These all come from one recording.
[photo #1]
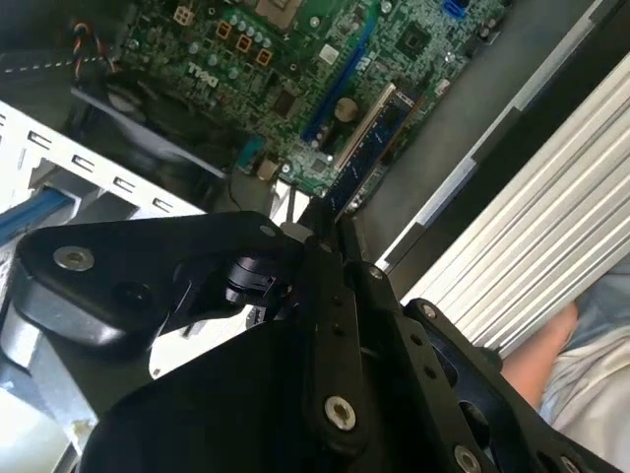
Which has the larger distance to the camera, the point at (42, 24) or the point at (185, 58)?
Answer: The point at (185, 58).
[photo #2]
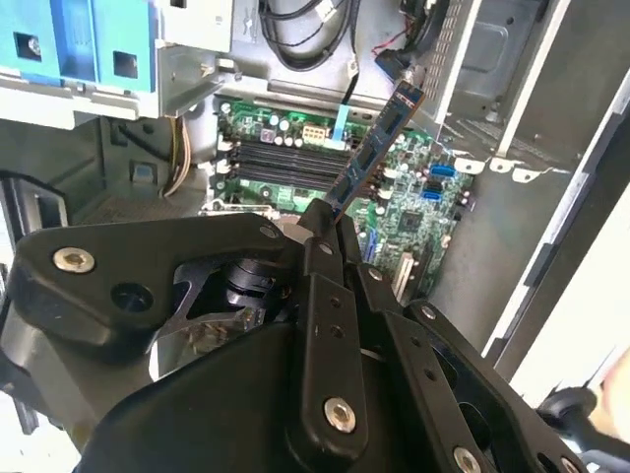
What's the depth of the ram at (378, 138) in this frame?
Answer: Around 140mm.
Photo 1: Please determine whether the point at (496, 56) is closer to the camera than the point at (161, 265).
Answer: No.
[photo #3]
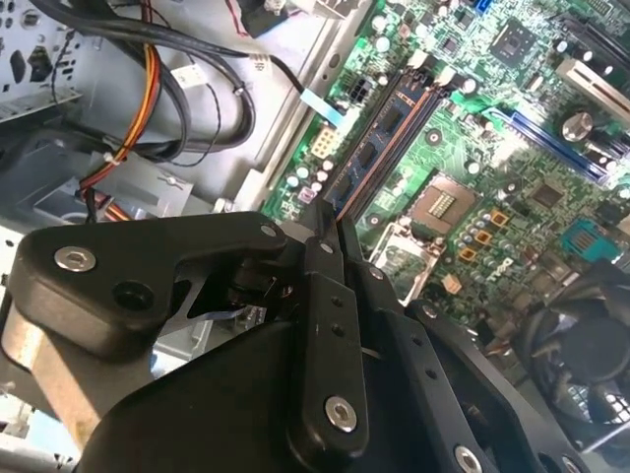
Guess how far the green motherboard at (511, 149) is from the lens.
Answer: Around 277mm.
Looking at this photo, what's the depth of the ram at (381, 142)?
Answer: Around 267mm.
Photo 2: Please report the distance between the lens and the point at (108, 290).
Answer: Around 67mm.
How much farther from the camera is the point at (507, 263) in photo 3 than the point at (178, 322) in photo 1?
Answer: 235mm.
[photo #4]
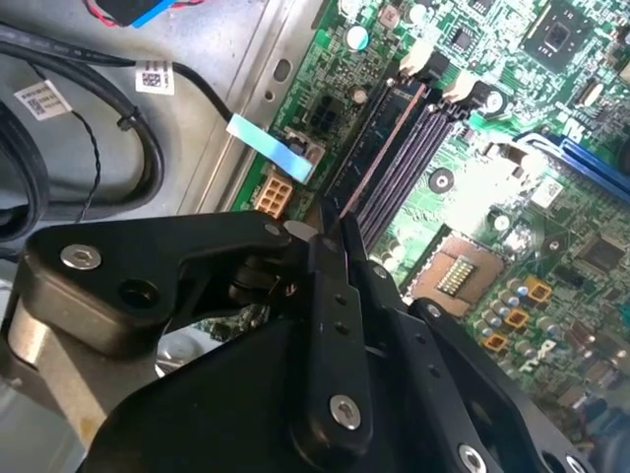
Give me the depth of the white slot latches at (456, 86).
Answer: Around 143mm.
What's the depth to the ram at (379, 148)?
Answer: Around 162mm.
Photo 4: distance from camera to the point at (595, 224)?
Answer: Around 196mm.
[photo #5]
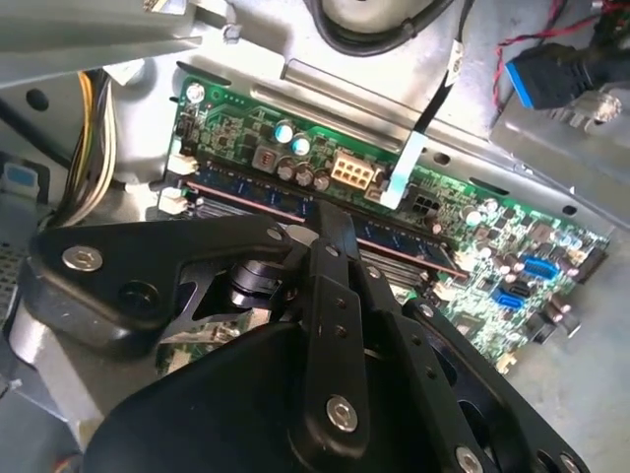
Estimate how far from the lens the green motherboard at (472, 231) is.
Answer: Around 212mm.
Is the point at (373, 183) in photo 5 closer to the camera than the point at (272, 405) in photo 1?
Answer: No.
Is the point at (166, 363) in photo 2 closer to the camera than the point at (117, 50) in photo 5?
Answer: No.
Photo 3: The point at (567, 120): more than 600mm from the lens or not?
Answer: No.
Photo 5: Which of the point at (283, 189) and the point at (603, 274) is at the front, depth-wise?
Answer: The point at (283, 189).
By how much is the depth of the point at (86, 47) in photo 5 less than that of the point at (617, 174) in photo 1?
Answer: 307mm.
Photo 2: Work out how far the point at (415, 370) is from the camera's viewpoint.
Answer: Around 79mm.
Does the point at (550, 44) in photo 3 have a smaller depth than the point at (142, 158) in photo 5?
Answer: No.
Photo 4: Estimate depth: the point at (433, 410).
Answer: Around 69mm.
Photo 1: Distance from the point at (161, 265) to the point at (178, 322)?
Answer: Around 17mm.
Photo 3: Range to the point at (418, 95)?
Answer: Around 252mm.
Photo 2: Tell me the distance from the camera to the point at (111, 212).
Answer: Around 318mm.
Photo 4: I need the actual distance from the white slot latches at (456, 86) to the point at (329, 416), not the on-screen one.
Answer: Around 128mm.
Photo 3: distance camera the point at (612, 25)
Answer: Around 239mm.
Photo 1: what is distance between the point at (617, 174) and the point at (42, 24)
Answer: Around 489mm.
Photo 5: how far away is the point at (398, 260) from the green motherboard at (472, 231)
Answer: Around 44mm.
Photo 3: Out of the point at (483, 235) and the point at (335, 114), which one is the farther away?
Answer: The point at (483, 235).
